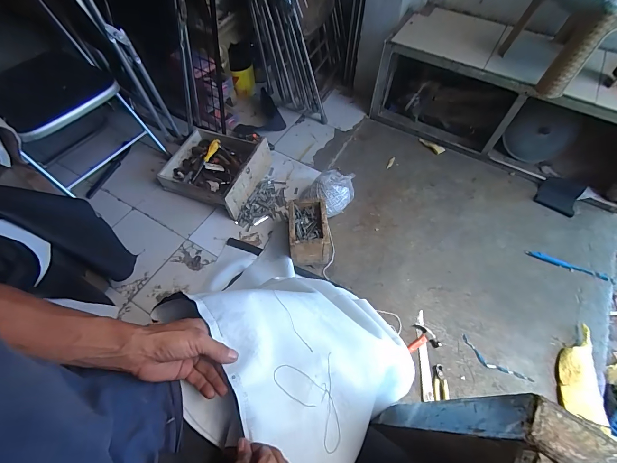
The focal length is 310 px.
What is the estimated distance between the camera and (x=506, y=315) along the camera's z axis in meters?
1.10

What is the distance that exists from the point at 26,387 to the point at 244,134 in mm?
1363

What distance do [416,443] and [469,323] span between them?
0.44 meters

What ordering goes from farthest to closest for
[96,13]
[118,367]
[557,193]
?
[557,193]
[96,13]
[118,367]

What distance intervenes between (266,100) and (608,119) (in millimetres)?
1412

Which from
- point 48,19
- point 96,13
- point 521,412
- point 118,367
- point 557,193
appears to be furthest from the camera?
point 557,193

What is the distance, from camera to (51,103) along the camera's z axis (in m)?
1.18

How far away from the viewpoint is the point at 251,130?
148.9 cm

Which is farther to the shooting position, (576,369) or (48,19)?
(48,19)

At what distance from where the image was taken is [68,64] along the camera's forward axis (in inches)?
45.67

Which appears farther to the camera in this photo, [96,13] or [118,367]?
[96,13]

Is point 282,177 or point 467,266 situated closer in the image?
point 467,266

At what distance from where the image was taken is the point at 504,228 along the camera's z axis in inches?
50.44

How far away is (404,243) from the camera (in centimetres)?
122.5

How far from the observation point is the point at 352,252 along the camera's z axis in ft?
3.99

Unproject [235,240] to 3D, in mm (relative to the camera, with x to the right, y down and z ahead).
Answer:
(-288, 35, 1211)

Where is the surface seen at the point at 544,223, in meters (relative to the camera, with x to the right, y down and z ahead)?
(0.984, -0.035, 1.276)

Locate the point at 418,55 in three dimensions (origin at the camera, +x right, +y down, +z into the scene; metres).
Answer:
(0.462, -0.743, 1.288)

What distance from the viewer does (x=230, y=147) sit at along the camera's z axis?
1.34 m

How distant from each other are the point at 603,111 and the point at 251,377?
1.50 meters

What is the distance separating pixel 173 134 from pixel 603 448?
64.40 inches

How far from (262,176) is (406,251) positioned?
690 mm

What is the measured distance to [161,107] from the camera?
1.34m
